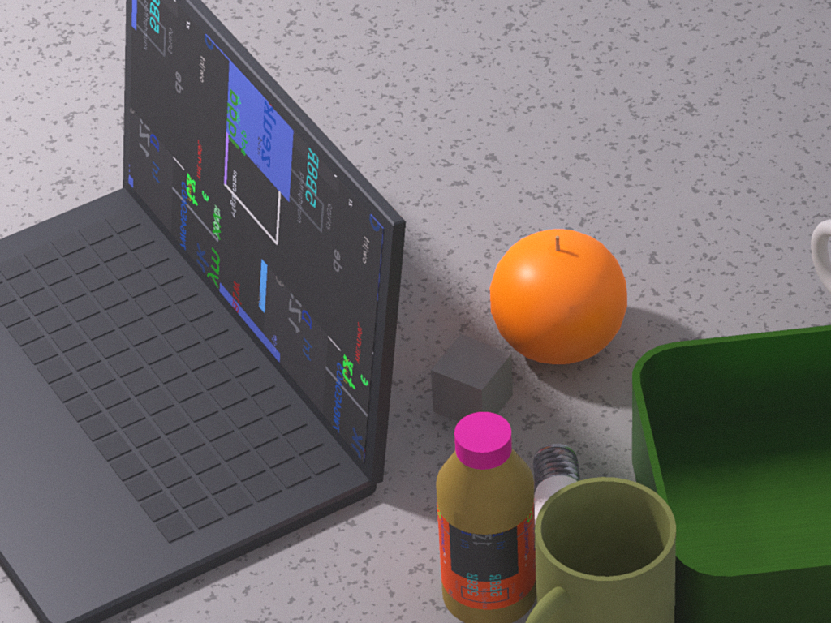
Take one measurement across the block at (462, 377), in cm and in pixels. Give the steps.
Real size ≈ 4.8 cm
Opposite edges: (431, 378), (511, 376)
Size in the image = √((511 - 431)² + (378 - 376)²) = 80 px
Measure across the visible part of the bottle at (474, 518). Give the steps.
Real size ≈ 5.1 cm
Opposite edges: (438, 520), (534, 515)
Size in the image = √((534 - 438)² + (520 - 515)²) = 96 px
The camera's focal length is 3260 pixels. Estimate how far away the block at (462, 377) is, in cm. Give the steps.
Distance from the camera = focal length × real size / size in the image = 3260 × 4.8 / 80 = 195.6 cm
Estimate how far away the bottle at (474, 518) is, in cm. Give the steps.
Distance from the camera = focal length × real size / size in the image = 3260 × 5.1 / 96 = 173.2 cm
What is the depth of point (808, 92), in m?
2.113
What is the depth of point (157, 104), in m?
1.970
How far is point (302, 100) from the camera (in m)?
2.129
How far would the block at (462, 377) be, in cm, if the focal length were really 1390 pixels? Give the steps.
Distance from the camera = focal length × real size / size in the image = 1390 × 4.8 / 80 = 83.4 cm
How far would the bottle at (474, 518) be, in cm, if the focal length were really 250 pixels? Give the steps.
Distance from the camera = focal length × real size / size in the image = 250 × 5.1 / 96 = 13.3 cm
